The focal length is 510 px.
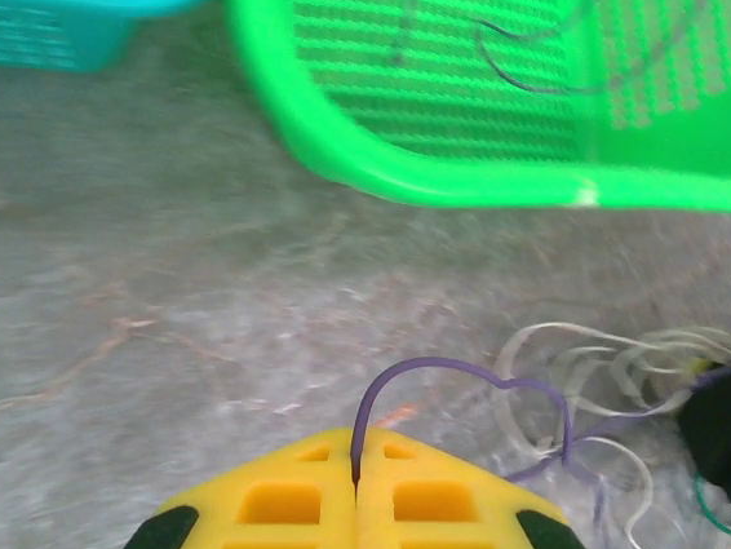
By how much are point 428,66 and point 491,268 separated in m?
0.112

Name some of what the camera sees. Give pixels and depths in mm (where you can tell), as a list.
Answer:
- purple cable [433, 362]
- green basket [459, 190]: 153 mm

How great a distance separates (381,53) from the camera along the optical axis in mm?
256

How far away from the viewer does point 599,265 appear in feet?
0.997

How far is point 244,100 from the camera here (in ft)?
0.759

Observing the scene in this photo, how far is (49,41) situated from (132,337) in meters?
0.110

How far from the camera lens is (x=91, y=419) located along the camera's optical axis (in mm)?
190

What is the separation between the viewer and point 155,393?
20.0cm

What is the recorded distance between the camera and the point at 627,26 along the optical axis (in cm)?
29.3

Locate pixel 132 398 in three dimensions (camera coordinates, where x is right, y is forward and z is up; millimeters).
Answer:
(-92, 197, -49)

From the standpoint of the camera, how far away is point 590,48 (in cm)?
30.8

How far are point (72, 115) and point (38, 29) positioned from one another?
0.056m

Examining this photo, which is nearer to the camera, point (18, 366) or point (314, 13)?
point (18, 366)

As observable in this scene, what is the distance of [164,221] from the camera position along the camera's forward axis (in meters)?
0.210

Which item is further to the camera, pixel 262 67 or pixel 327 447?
pixel 262 67

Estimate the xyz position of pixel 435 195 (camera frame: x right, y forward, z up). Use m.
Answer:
(0.021, 0.151, 0.023)

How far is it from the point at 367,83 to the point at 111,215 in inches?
5.32

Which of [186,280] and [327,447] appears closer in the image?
[327,447]
